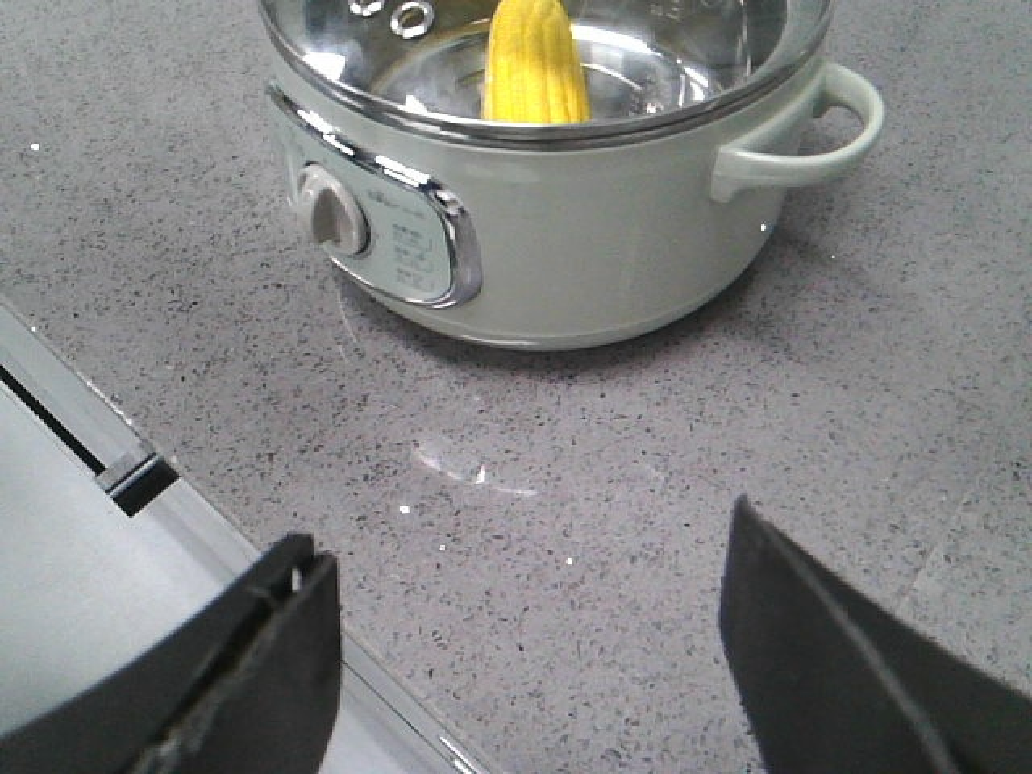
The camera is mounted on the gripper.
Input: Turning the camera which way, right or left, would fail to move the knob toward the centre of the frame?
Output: Right.
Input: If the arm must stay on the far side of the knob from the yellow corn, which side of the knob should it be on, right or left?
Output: Left.
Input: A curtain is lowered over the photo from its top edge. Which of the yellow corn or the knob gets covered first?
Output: The yellow corn.
